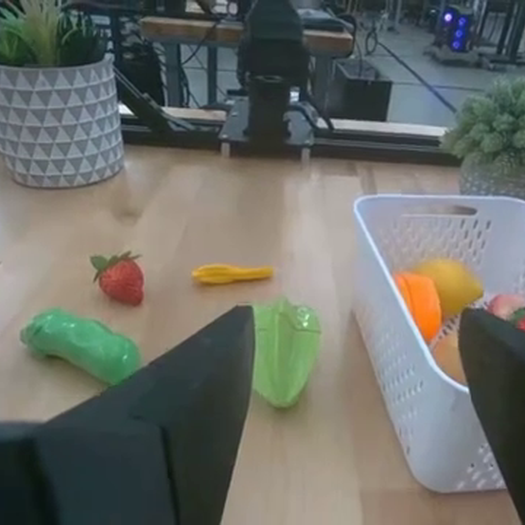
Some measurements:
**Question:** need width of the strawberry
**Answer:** 3.1cm

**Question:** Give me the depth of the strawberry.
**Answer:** 34.9cm

